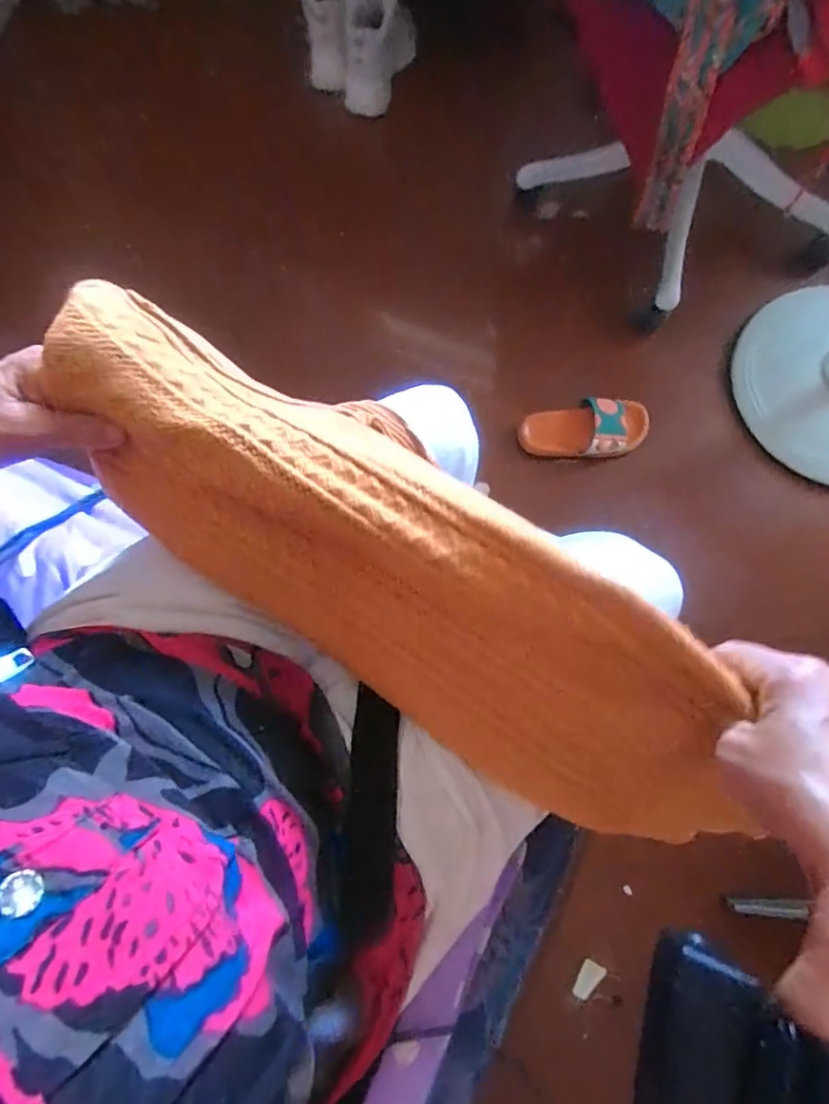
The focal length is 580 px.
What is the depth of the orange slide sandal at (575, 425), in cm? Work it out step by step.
Edge pixels: (517, 429), (649, 429)
Actual size ≈ 22.9 cm
Size in the image = 649 − 517 = 132 px
Depth = focal length × actual size / size in the image = 580 × 22.9 / 132 = 100.6 cm
